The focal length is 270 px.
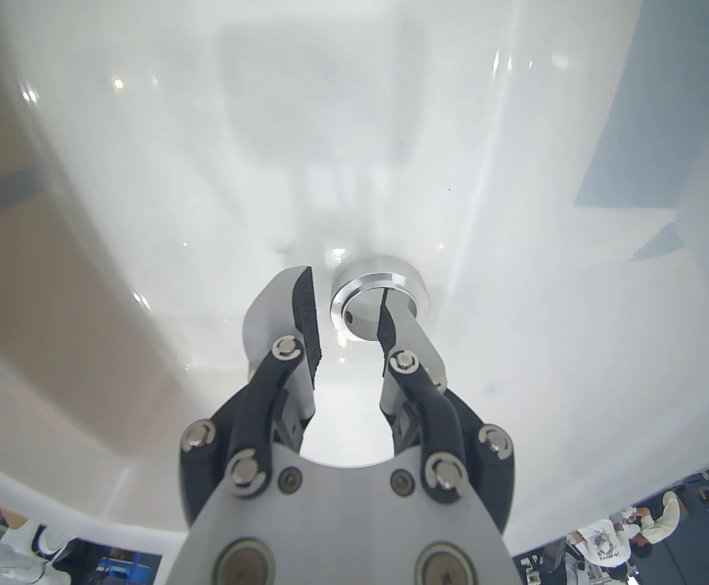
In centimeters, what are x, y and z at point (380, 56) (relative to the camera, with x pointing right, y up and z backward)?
(1.1, 7.8, -8.3)

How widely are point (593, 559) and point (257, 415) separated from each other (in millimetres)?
4957

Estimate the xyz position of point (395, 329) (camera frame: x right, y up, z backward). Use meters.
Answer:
(0.020, -0.013, -0.104)

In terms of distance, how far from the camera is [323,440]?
0.250 m

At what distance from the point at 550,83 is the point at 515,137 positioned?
0.063 ft

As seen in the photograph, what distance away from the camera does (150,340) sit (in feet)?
0.511

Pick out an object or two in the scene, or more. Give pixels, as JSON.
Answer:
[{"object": "metal ring", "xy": [395, 282]}]

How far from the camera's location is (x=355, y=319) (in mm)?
143

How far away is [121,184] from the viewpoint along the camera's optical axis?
10.6 cm

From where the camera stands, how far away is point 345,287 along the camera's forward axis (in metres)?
0.127

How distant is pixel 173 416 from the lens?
167mm

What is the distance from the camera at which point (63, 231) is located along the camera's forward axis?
0.354ft

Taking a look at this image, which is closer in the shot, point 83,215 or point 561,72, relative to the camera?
point 561,72

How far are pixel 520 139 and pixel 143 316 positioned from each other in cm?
20.2

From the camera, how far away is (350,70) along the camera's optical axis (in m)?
0.085

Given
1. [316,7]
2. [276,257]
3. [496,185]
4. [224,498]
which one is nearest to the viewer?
[224,498]

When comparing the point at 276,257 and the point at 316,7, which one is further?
the point at 276,257

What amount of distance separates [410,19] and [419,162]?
4.3 cm
